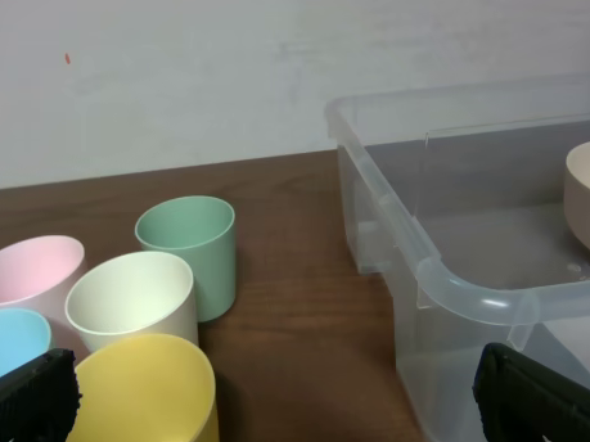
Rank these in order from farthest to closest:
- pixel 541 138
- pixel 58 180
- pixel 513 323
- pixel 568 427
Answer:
pixel 58 180, pixel 541 138, pixel 513 323, pixel 568 427

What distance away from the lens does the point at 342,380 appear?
286 millimetres

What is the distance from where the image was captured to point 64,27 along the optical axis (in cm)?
48.1

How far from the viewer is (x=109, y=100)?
53.1cm

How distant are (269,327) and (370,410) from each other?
10.0cm

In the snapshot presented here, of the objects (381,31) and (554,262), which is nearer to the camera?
(554,262)

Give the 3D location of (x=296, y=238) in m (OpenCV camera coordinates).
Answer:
(0.001, 0.018, 0.432)

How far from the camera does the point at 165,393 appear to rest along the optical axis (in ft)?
0.742

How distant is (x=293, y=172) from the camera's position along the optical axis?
0.561 metres

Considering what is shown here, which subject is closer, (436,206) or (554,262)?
(554,262)

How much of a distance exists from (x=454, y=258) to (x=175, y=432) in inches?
10.64

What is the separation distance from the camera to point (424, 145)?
0.392m

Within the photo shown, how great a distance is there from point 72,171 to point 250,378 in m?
0.441

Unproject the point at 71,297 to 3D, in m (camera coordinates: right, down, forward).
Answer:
(-0.135, 0.046, 0.242)

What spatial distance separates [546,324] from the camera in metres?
0.164

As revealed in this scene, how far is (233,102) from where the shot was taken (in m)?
0.554

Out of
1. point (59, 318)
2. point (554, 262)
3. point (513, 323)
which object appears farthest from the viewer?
point (554, 262)

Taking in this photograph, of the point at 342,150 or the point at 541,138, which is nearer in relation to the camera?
the point at 342,150

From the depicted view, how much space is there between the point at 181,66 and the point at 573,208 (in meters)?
0.448

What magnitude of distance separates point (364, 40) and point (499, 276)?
0.338 meters

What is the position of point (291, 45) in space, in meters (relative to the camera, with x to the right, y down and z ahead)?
(-0.005, -0.222, 0.526)

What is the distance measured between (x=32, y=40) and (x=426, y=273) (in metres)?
0.540

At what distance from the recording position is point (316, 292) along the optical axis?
14.27 inches
